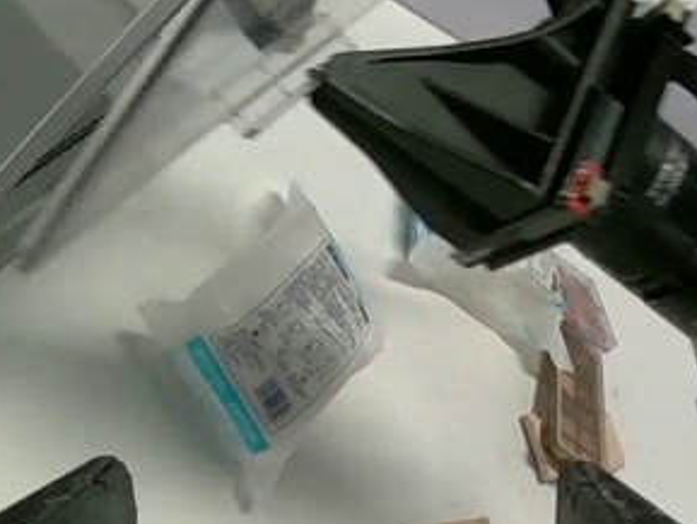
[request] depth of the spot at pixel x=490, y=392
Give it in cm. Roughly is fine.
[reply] Around 62 centimetres.
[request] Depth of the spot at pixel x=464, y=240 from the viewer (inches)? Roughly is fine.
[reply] Around 14 inches.
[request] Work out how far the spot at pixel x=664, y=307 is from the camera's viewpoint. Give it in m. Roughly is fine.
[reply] Around 0.37 metres.
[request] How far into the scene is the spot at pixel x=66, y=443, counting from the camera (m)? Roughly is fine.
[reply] Around 0.39 metres.
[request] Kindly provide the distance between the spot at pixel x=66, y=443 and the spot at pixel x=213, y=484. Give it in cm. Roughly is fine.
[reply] Around 7 centimetres.
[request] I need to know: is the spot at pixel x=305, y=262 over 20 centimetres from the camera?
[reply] Yes.
